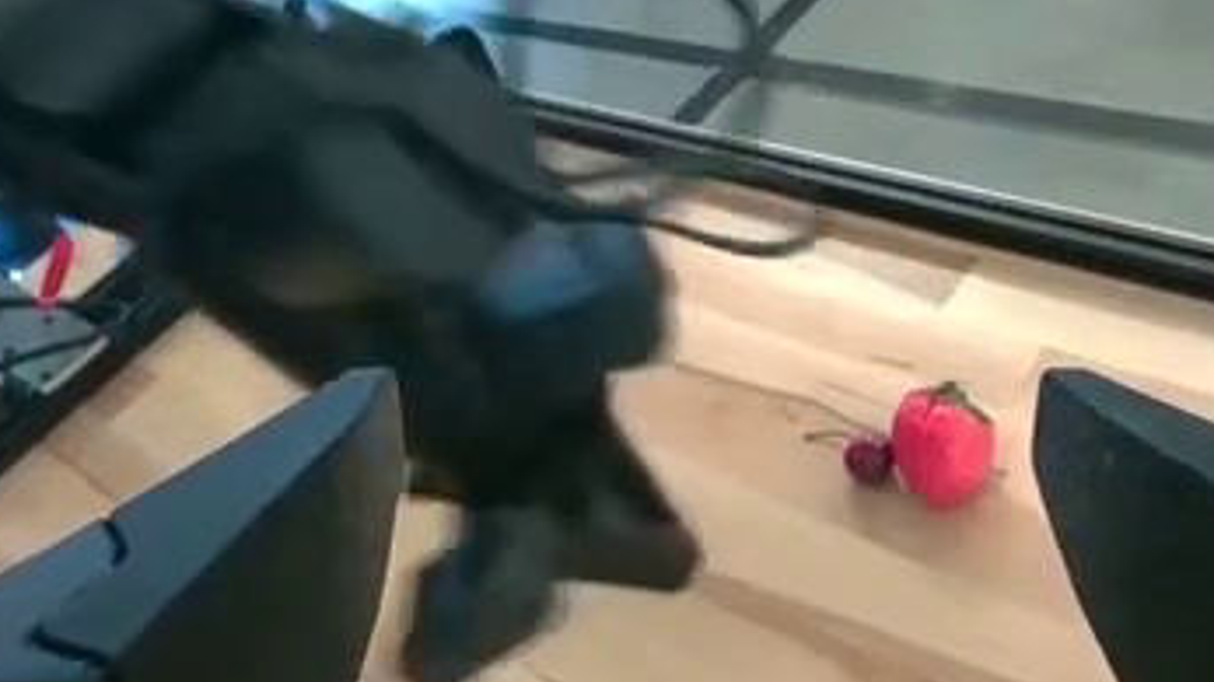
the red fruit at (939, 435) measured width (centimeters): 4.7
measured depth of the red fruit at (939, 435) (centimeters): 47.7
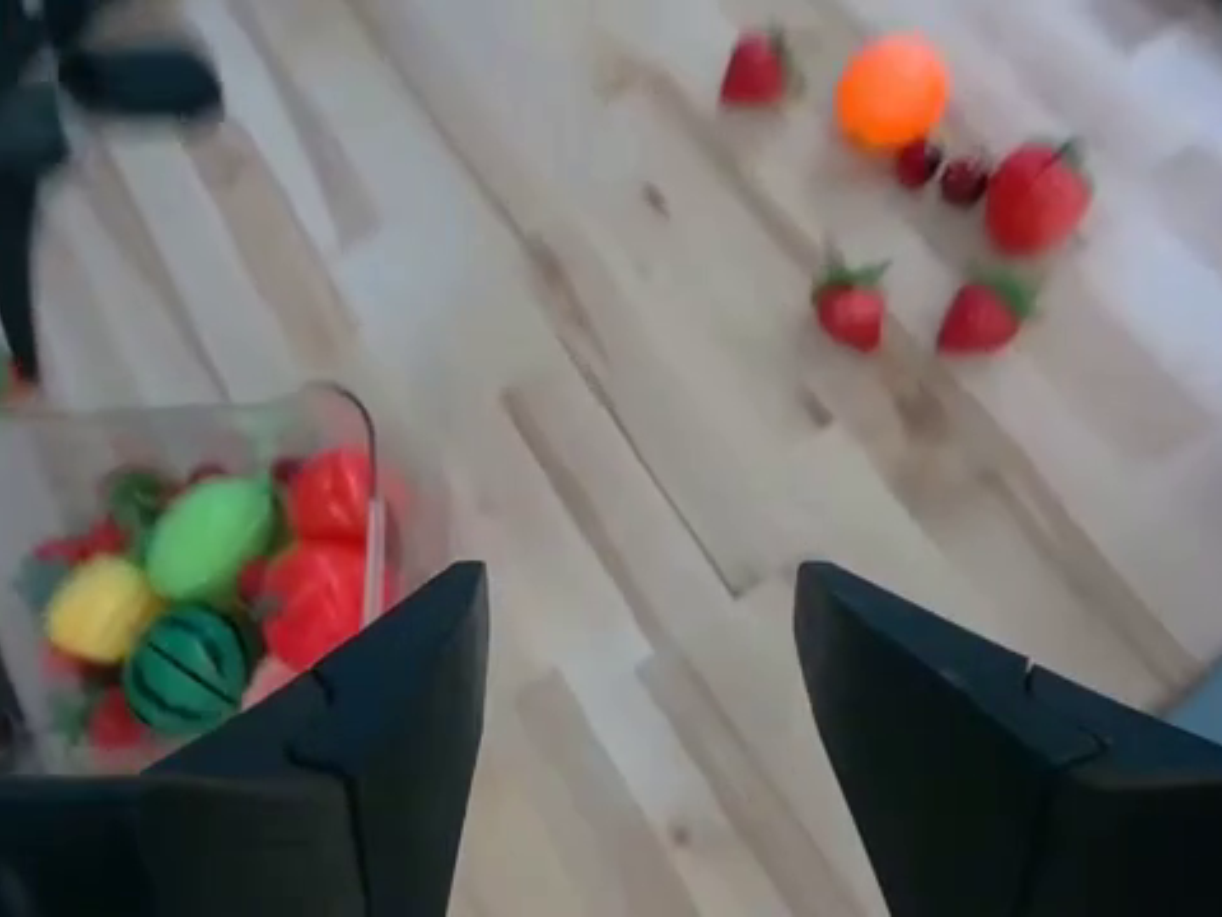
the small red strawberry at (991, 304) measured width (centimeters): 3.8
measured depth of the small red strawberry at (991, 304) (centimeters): 37.2
